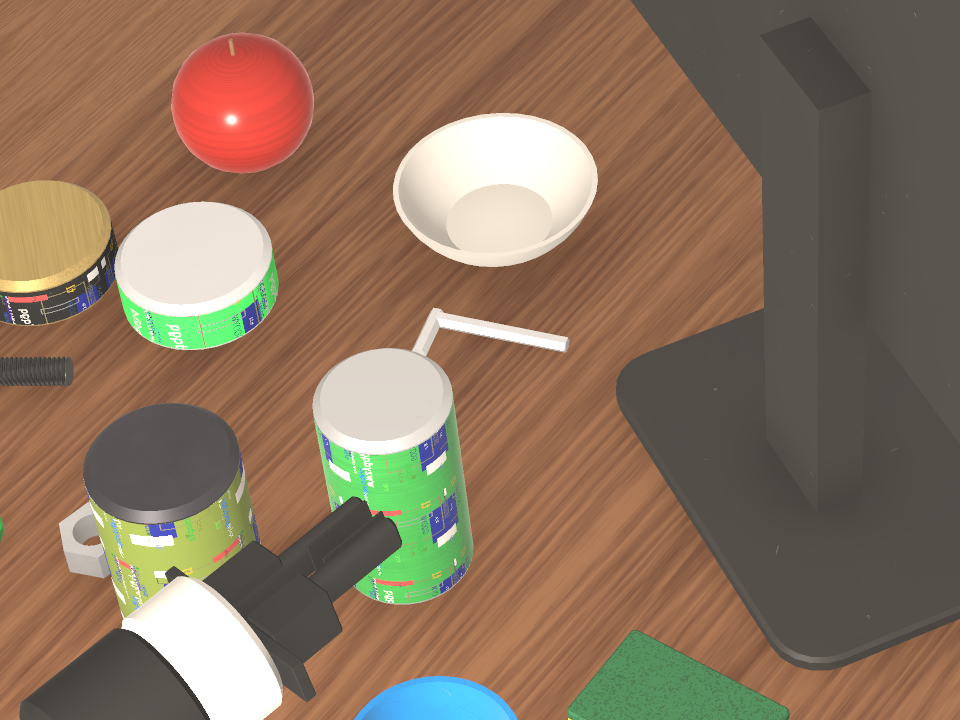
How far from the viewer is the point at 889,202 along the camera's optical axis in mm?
1266

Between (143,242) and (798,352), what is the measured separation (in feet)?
1.27

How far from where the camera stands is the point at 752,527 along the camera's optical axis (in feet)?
4.68

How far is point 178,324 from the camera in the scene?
153.4cm

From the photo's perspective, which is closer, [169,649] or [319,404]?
[169,649]

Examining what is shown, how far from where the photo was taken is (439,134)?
1.60m

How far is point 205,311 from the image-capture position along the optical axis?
1528mm

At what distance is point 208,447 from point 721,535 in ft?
0.85

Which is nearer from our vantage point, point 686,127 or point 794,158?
point 794,158

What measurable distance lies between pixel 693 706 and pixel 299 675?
0.665ft

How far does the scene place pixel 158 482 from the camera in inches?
53.04

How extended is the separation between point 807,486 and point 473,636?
0.592 ft

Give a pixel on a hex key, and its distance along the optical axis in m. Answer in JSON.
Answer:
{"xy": [486, 331], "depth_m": 1.537}

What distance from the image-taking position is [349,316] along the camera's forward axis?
5.120 feet

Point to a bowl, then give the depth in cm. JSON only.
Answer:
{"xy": [495, 188], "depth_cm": 161.2}

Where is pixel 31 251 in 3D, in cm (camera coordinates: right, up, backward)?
(-24.1, 5.8, -156.4)

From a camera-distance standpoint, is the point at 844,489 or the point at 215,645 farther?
the point at 844,489

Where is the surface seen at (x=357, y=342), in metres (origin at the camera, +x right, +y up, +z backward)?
(-0.065, 0.009, -1.547)

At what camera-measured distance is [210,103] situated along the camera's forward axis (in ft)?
5.22
